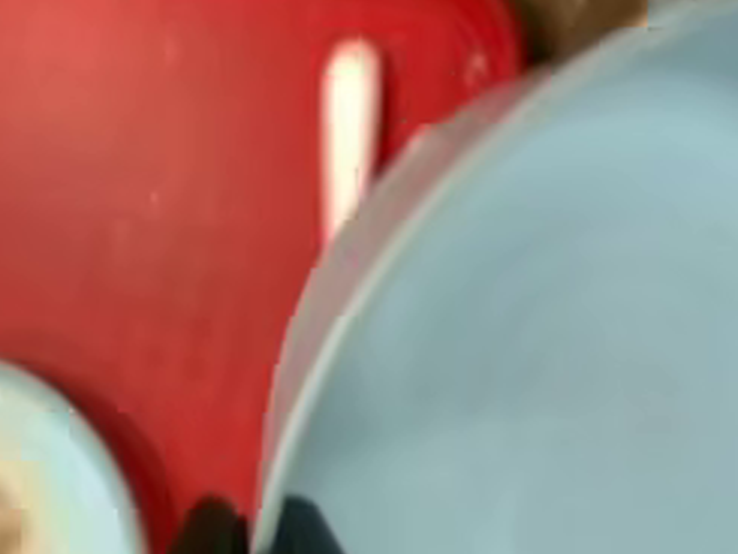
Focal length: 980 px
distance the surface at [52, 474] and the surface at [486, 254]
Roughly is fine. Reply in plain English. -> A straight line from the surface at [52, 474] to the surface at [486, 254] would be 34 cm long.
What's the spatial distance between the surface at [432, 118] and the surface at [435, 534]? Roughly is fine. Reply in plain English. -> The surface at [435, 534] lies at a distance from the surface at [432, 118] of about 26 cm.
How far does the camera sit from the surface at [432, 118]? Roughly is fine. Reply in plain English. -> Seen from the camera, the surface at [432, 118] lies at a depth of 37 cm.
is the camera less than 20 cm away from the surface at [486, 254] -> yes
